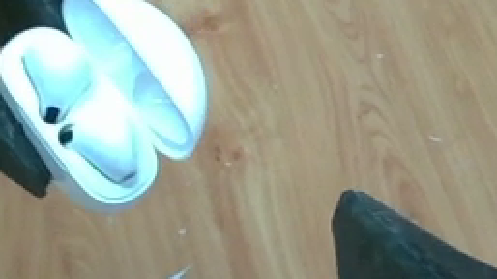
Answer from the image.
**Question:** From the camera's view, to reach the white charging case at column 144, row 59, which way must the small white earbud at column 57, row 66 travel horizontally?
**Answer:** right

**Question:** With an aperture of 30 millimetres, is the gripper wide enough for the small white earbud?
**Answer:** Yes

